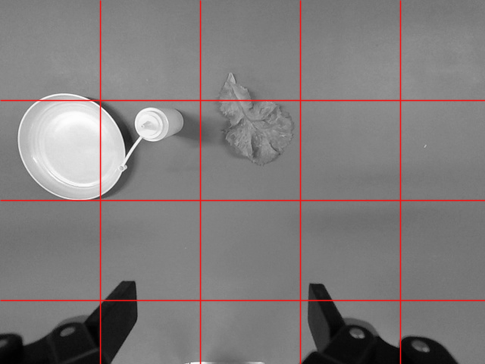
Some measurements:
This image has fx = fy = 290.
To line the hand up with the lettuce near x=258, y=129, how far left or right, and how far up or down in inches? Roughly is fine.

right: 2 inches, up: 4 inches

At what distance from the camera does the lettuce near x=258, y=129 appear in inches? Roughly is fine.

around 21 inches

